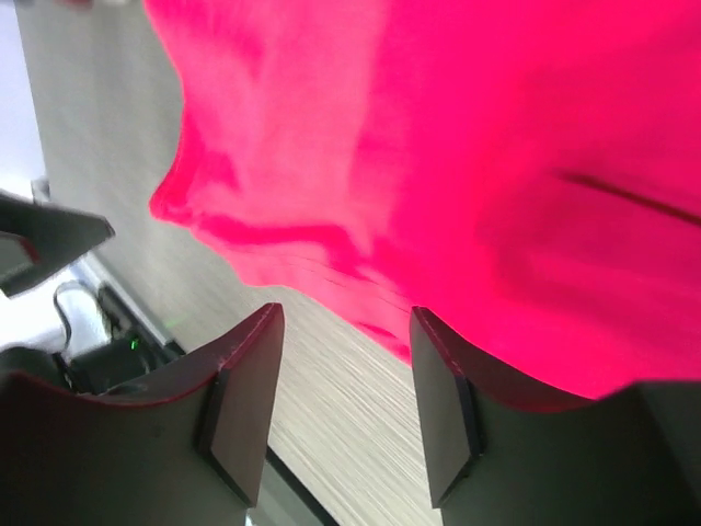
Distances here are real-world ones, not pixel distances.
Based on this photo, what's the distance between the point at (x=233, y=100) and the point at (x=242, y=289)?
Straight-line distance, the point at (x=233, y=100) to the point at (x=242, y=289): 131 mm.
The point at (x=242, y=289) vs the point at (x=385, y=76): how much deeper into the scene is the first?
The additional distance from the camera to the point at (x=242, y=289), beyond the point at (x=385, y=76), is 136 mm.
hey which is further back, the point at (x=104, y=149) or the point at (x=618, y=110)
Ranking the point at (x=104, y=149) and the point at (x=618, y=110) by depth, the farther comes out as the point at (x=104, y=149).
Of the point at (x=285, y=312) and the point at (x=337, y=243), which sits deeper in the scene?
Comparing how far the point at (x=285, y=312) and the point at (x=337, y=243) are from the camera, the farther is the point at (x=285, y=312).
Guess how far the point at (x=233, y=100) is from the lens.
The z-distance from the camera to the point at (x=233, y=100) is 208 mm.
how far apart the point at (x=385, y=76) and the point at (x=337, y=243)
The Euclidean distance from the point at (x=385, y=76) to the point at (x=337, y=243) measures 76 mm.
Straight-line distance, the point at (x=104, y=149) to the point at (x=285, y=312)?
The actual distance between the point at (x=104, y=149) and the point at (x=285, y=312) is close to 242 mm.
